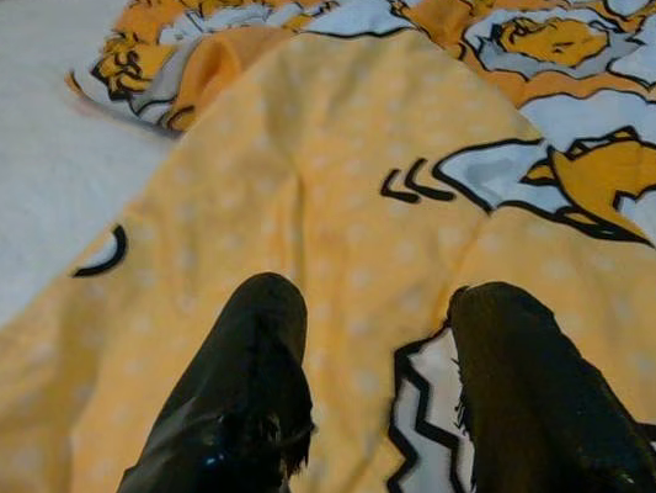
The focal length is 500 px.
is the blanket near (352, 208) more distant from the lens than the surface at (652, 73)
Format: JSON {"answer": false}
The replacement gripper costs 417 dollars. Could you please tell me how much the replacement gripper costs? The replacement gripper costs 417 dollars.
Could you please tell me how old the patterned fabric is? Sorry, the photo can't show that.
Find the distance between the surface at (404, 228) and the camera. Report lengths in centimetres. Format: JSON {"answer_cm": 25.1}
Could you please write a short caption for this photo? Gripper above a cartoon-patterned cloth
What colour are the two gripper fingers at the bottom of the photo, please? The gripper fingers are black.
